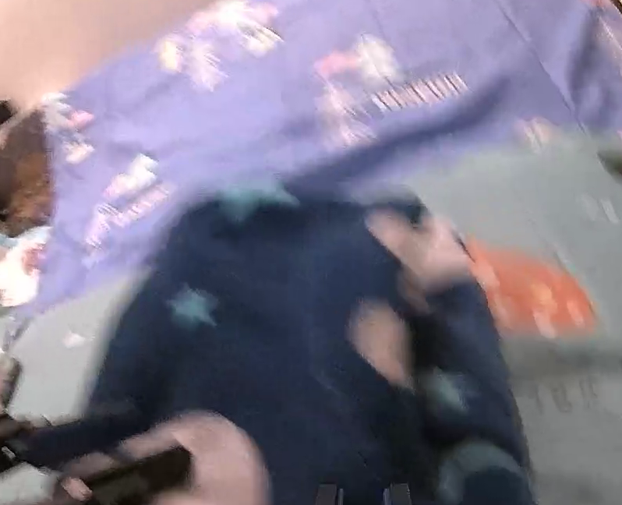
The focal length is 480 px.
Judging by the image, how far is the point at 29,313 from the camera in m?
0.966

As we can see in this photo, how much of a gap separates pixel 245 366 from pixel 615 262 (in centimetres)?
28.8

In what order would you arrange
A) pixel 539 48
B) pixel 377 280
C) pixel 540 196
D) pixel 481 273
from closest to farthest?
pixel 377 280 < pixel 481 273 < pixel 540 196 < pixel 539 48

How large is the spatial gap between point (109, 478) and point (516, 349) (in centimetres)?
22.7

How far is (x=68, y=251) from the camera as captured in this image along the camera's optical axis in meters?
1.051

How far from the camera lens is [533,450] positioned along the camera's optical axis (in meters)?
0.203

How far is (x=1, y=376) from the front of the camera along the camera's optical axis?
63.0 centimetres

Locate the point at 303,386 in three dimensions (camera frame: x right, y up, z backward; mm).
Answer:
(-3, -41, -145)

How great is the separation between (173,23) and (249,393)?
131.8 cm

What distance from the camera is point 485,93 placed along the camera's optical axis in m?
0.776

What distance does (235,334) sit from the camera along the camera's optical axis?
0.179 m

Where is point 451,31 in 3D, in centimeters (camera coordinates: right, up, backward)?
(26.3, 46.7, -88.7)

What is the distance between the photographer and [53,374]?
47.3cm

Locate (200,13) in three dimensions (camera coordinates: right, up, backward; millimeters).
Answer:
(-305, 659, -1170)

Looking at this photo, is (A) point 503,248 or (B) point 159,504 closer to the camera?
(B) point 159,504

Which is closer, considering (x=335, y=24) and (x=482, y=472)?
(x=482, y=472)

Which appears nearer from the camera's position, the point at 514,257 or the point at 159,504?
the point at 159,504

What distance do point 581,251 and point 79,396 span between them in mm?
447

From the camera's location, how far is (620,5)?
77.9cm

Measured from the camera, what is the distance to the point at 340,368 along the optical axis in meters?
0.141

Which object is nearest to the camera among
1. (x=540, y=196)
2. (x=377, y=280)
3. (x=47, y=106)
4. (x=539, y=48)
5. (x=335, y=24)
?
(x=377, y=280)

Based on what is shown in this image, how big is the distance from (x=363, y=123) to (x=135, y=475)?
0.767 meters

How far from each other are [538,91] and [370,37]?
1.210ft
